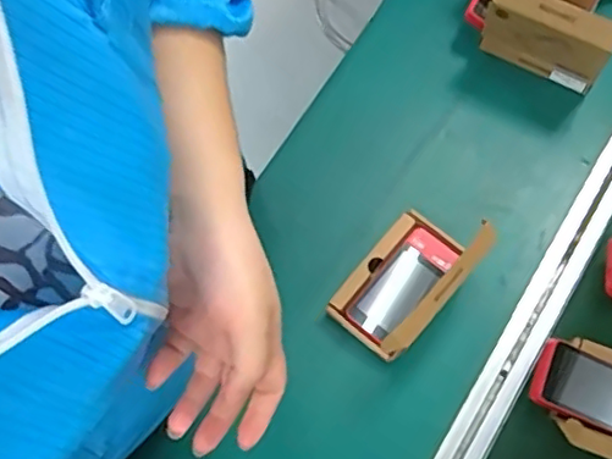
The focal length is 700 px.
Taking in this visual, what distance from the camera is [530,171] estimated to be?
2.413 ft

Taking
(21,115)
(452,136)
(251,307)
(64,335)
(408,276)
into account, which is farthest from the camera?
(452,136)

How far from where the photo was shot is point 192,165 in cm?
41.9

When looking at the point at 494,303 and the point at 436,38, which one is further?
the point at 436,38

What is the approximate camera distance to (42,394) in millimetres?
316

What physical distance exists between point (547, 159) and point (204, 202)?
18.11 inches

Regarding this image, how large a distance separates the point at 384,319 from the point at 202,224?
0.301 m

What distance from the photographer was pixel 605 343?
656 millimetres

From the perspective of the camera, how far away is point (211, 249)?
0.411 metres

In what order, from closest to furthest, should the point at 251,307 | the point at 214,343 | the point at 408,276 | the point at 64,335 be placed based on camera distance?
1. the point at 64,335
2. the point at 251,307
3. the point at 214,343
4. the point at 408,276

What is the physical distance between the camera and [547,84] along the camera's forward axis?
78.3cm

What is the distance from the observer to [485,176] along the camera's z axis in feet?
2.432

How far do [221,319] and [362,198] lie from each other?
0.396 meters

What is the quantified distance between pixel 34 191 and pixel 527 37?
0.607m

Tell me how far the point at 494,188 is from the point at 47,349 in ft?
1.751

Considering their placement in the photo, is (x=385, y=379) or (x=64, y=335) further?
(x=385, y=379)

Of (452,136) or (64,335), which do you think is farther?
(452,136)

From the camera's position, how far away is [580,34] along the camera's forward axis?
2.228 feet

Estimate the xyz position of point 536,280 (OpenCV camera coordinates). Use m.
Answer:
(0.238, 0.053, 0.698)

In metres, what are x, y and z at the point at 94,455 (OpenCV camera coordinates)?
(-0.146, 0.159, 0.494)

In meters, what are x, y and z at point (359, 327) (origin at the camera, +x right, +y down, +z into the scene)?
(0.053, 0.095, 0.665)

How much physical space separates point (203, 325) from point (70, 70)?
0.204 m

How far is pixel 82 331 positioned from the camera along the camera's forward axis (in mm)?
321
